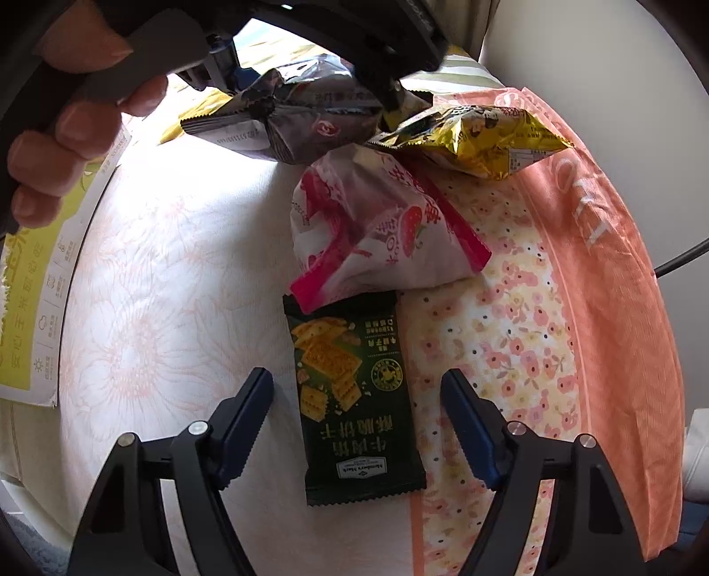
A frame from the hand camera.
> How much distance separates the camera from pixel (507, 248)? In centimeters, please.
That's 13.7 cm.
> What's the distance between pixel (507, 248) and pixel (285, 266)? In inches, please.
4.9 in
